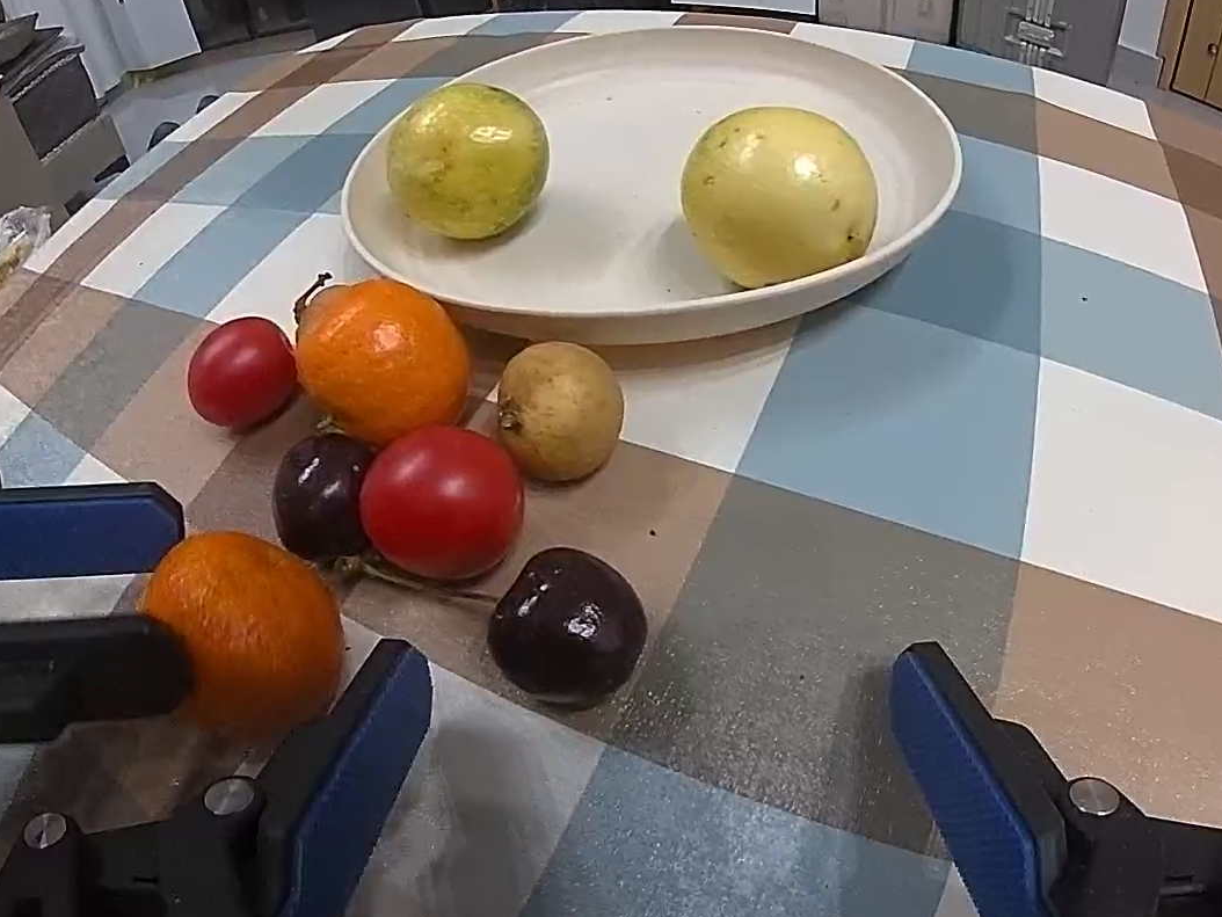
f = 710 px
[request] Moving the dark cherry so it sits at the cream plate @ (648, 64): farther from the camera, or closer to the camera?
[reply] farther
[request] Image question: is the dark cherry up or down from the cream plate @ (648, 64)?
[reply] down
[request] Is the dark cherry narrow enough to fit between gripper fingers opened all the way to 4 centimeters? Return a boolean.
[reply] true
